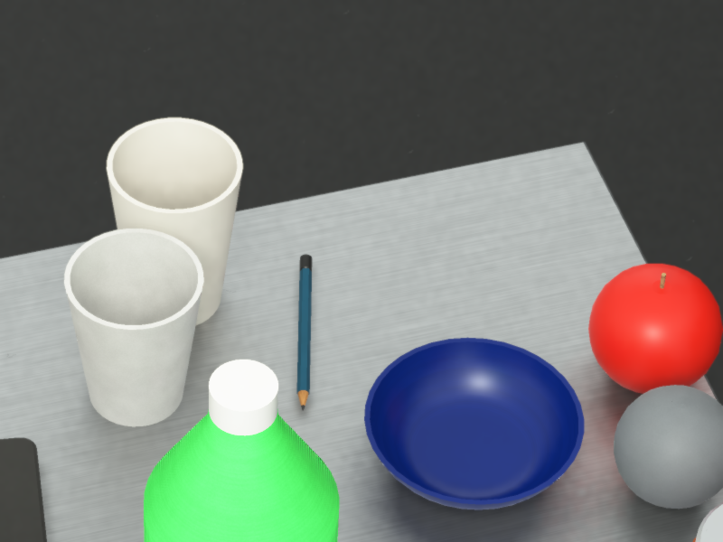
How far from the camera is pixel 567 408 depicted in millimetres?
1797

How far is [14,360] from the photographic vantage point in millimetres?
1838

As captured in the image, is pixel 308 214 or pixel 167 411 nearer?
pixel 167 411

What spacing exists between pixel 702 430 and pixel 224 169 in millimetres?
306

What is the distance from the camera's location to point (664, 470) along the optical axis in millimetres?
1738

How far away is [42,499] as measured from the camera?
1.757 m

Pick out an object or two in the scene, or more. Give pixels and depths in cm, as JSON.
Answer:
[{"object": "cup", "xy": [180, 191], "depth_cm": 185.6}, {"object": "ball", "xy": [671, 446], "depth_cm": 173.6}]

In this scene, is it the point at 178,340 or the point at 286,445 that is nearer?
the point at 286,445

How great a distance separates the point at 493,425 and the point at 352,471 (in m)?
0.084

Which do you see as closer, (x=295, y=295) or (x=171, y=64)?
(x=295, y=295)

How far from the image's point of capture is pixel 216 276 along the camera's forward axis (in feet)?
6.035

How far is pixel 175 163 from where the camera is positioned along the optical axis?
6.046 feet

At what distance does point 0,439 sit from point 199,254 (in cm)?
14.9

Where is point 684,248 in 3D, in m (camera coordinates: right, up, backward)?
(0.316, 0.022, -3.214)

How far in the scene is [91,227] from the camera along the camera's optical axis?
10.511 ft

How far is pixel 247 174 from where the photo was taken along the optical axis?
326.1 centimetres

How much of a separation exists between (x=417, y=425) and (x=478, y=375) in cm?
4.6

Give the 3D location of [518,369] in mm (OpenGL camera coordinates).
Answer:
(87, -55, -1819)
